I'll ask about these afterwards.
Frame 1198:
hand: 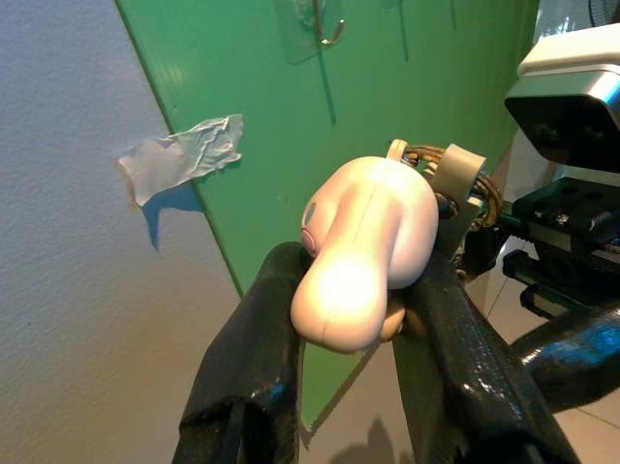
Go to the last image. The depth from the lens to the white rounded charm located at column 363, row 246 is 68 millimetres.
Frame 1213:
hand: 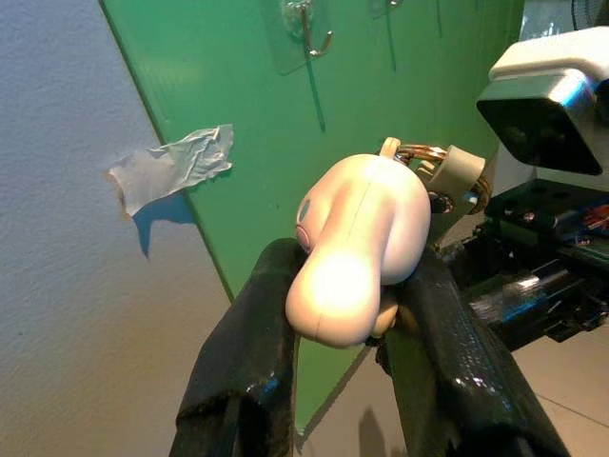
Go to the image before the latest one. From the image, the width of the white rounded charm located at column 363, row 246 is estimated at 25 millimetres.
